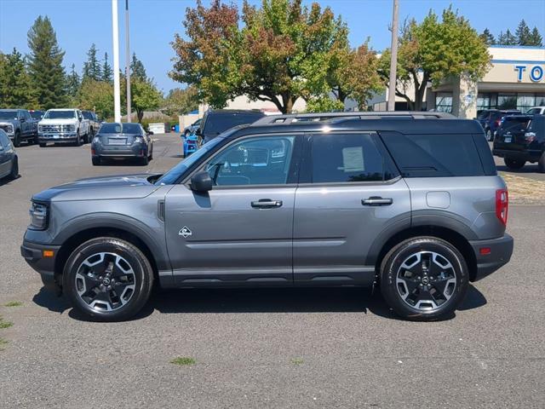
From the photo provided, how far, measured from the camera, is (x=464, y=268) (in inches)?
232

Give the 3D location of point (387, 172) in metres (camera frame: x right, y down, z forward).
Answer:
(1.09, -0.30, 5.98)

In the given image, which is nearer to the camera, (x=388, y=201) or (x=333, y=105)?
(x=388, y=201)

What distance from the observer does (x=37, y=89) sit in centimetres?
7169

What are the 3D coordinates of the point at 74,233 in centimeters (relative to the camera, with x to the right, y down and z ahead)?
(-183, 26, 583)

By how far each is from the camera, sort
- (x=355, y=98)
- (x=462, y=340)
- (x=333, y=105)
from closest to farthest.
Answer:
(x=462, y=340) → (x=333, y=105) → (x=355, y=98)

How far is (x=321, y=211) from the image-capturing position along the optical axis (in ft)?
19.0

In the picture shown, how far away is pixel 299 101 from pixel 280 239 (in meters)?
51.1

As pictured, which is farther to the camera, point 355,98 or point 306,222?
point 355,98

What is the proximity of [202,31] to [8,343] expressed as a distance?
74.3 feet

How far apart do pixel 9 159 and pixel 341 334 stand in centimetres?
1364

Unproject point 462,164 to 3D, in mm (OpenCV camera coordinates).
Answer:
(1808, -384, 6004)

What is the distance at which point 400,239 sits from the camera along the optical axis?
6.02 m

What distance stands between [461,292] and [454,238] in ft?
1.73

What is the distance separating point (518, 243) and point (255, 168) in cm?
533

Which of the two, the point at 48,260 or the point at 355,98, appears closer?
the point at 48,260

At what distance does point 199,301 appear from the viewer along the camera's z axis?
6.63m

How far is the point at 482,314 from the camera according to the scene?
621cm

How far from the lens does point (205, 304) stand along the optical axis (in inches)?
257

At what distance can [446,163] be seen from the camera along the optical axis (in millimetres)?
5996

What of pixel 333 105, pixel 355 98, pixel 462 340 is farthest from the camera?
pixel 355 98

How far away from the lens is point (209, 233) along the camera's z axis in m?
5.79

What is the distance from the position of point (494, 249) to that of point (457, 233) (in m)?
0.38
